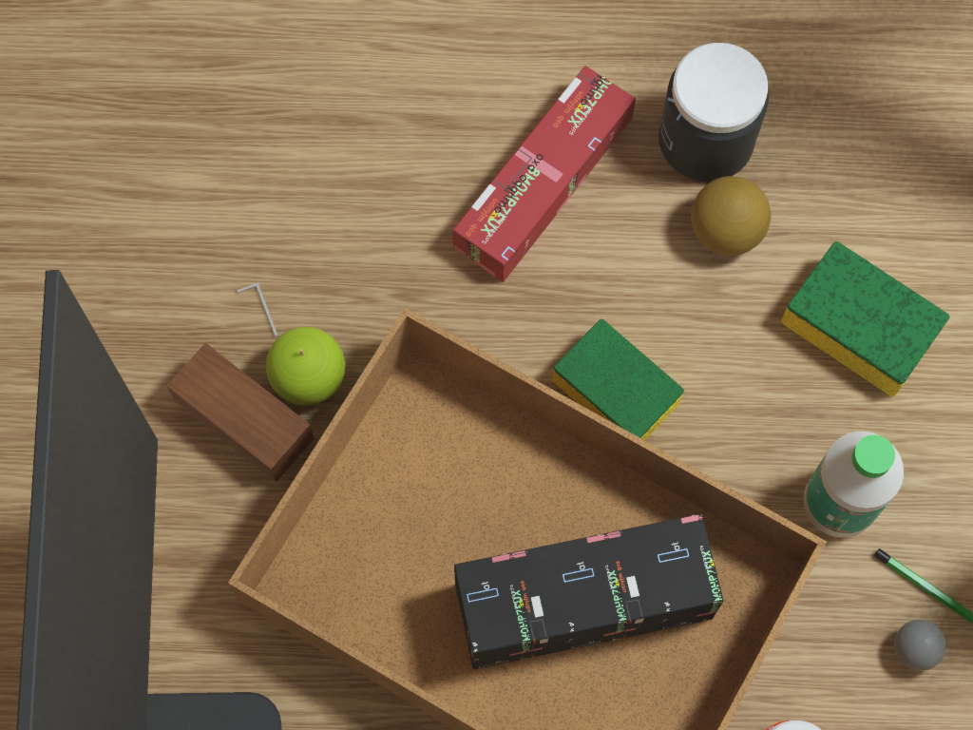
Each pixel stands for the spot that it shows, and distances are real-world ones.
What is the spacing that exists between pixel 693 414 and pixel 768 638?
0.714ft

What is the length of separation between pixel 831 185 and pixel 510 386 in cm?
34.5

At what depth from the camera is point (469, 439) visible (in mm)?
1526

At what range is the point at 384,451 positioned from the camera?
59.92 inches

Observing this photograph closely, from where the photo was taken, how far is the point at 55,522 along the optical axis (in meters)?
1.03

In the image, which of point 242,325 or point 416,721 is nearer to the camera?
point 416,721

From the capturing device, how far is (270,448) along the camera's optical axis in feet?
4.87

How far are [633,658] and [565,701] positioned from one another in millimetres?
64

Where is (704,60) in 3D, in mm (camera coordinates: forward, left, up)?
(1523, -179, 250)

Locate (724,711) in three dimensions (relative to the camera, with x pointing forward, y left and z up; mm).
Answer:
(1432, -184, -268)

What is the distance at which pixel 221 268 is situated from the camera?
1577 millimetres

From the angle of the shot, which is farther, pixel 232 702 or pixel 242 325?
pixel 242 325

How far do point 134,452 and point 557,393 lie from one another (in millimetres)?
352

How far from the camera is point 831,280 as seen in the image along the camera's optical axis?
1.53 metres

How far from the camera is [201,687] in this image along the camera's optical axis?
1.46m

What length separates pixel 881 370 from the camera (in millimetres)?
1509

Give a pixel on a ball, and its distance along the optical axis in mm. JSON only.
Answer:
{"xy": [920, 644], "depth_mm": 1436}
